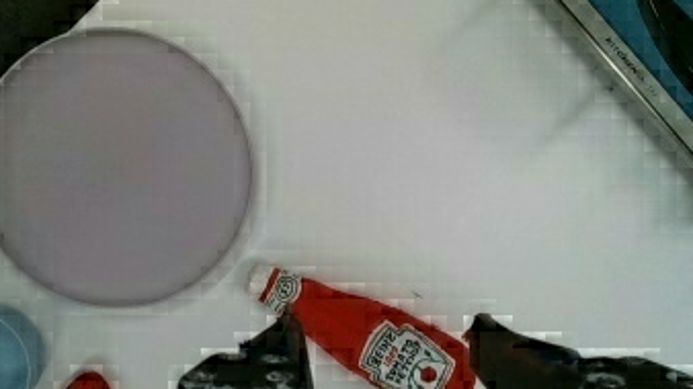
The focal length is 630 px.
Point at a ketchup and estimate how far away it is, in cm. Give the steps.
Location: (368, 338)
Opposite edges: (345, 364), (376, 302)
Size in the image = √((376 - 345)² + (364 - 302)²) = 69 px
True size ≈ 6.0 cm
Distance = focal length · true size / size in the image = 630 · 6.0 / 69 = 54.8 cm
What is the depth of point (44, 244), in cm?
56.1
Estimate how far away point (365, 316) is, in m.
0.55
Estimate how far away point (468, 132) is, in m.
0.58
